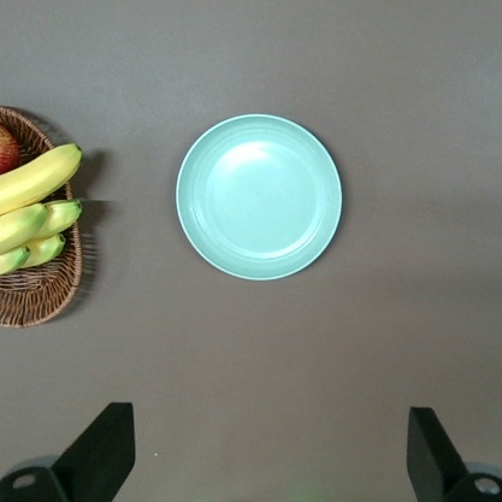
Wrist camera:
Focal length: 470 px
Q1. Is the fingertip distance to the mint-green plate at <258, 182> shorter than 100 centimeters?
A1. Yep

